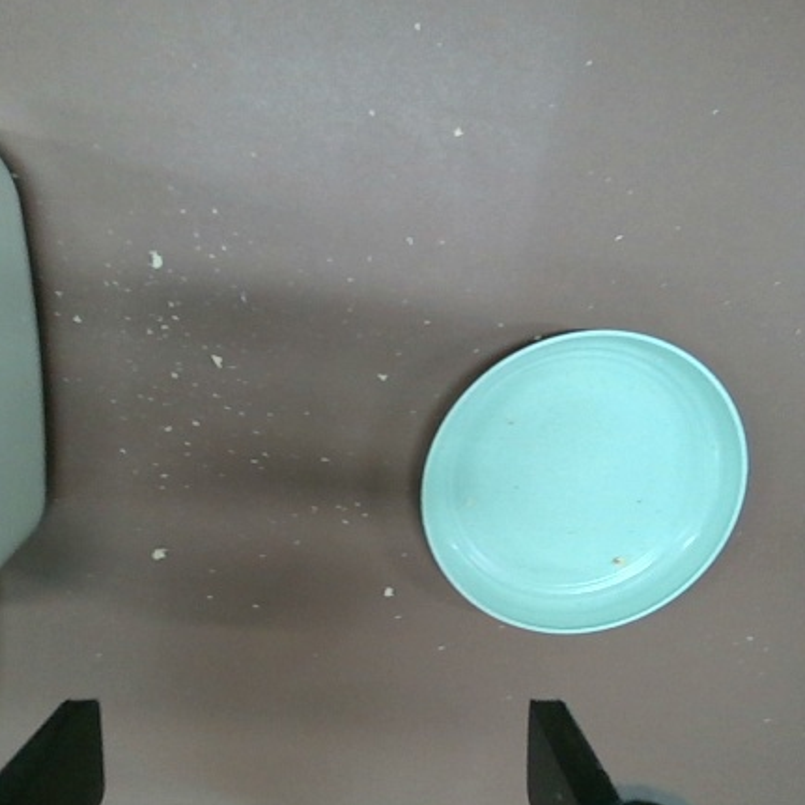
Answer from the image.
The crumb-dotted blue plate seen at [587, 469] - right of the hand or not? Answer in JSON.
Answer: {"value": true}
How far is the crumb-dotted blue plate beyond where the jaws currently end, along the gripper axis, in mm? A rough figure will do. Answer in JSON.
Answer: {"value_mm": 296}
